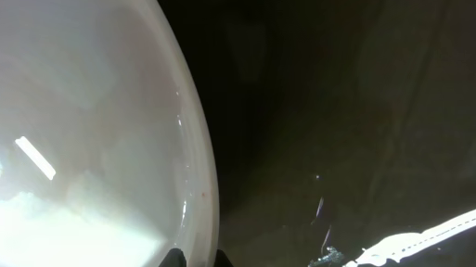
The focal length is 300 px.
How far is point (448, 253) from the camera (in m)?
0.090
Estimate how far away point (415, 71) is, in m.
0.075
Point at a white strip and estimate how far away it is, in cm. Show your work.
Pixel: (23, 144)
Edges: (18, 138), (53, 175)
Span in the image = sqrt((53 - 18)**2 + (175 - 138)**2) = 51 px
Actual span ~ 1.9 cm
Distance from the camera = focal length * actual span / span in the image = 300 * 1.9 / 51 = 11.2 cm
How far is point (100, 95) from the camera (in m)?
0.095
